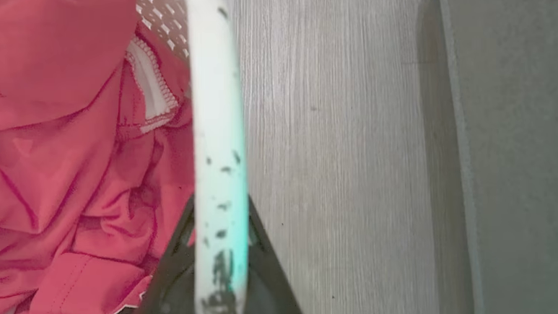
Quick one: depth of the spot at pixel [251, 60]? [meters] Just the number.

0.421

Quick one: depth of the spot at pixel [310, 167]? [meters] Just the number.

0.400

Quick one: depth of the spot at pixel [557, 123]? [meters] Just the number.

0.202

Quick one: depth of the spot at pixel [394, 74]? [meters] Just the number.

0.416

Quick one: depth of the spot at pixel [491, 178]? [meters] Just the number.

0.252

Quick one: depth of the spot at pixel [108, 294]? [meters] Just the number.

0.161

